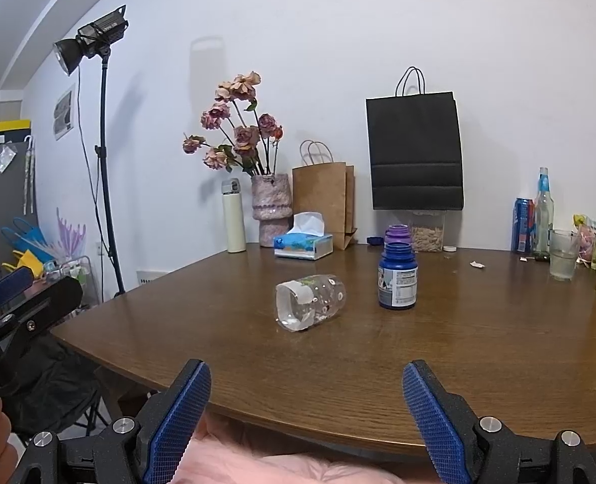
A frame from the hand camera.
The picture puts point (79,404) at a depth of 79.8 cm.
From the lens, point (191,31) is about 109.9 cm away.
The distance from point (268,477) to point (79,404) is 103.6 cm.
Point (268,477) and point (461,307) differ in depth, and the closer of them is point (268,477).
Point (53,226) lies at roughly 189.4 cm from the camera.
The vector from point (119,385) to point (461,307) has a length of 63.7 cm.
